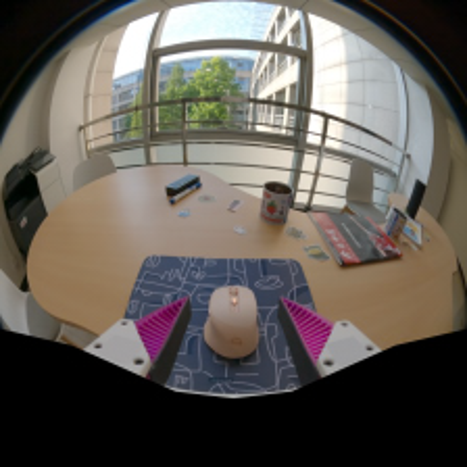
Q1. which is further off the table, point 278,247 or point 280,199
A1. Point 280,199 is higher.

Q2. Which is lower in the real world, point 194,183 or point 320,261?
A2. It's point 320,261.

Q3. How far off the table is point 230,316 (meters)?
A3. It's 0.042 meters up.

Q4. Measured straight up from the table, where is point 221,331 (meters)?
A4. Its height is 0.036 meters.

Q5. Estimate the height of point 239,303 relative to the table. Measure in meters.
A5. It's 0.041 meters up.

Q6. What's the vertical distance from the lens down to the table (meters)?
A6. The camera is at 0.246 meters.

